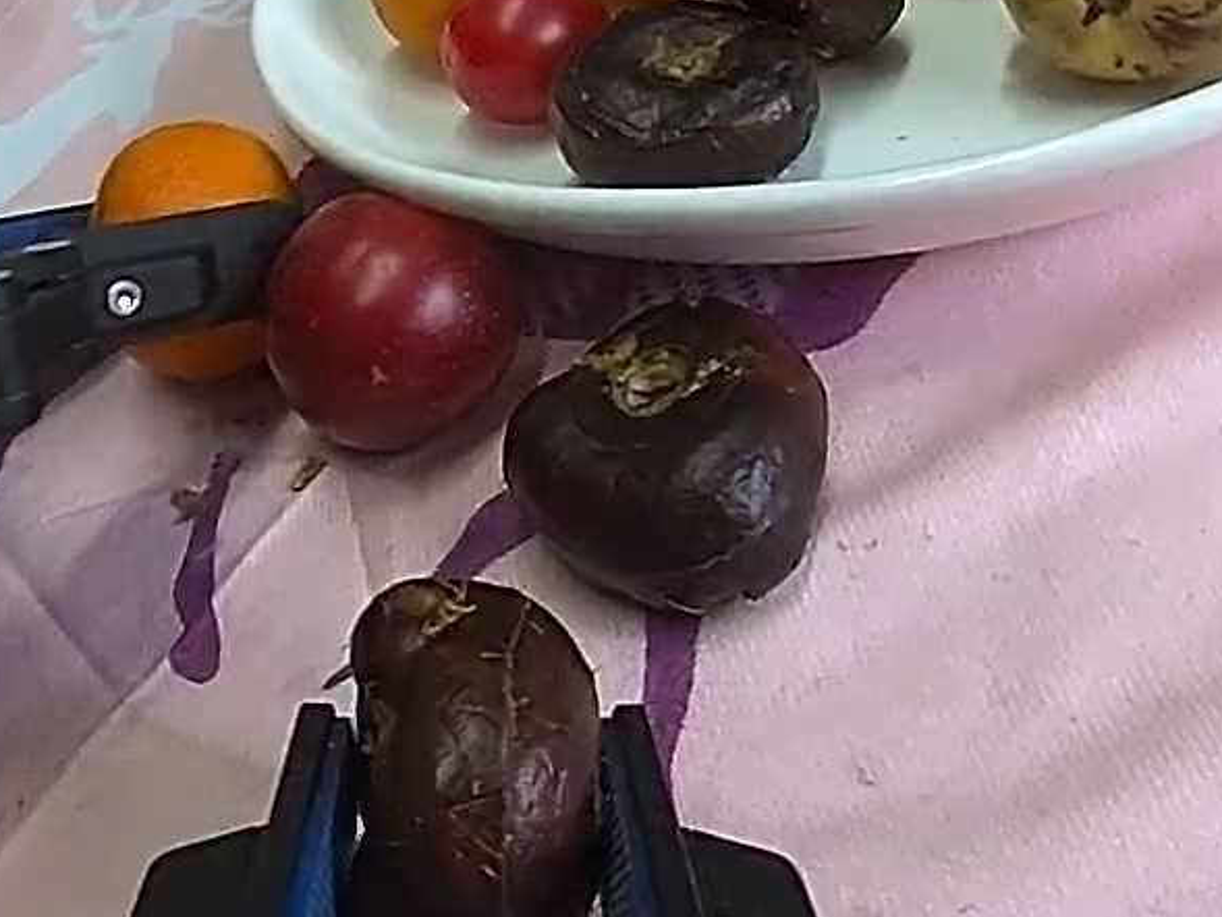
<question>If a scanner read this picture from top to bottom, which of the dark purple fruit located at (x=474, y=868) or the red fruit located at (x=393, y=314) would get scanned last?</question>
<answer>the dark purple fruit</answer>
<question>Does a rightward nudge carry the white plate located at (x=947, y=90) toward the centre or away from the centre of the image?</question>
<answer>away from the centre</answer>
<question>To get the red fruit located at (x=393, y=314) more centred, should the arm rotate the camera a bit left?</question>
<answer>yes</answer>
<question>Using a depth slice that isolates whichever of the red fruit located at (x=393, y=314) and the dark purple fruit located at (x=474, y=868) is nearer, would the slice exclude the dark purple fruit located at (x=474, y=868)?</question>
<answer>no</answer>
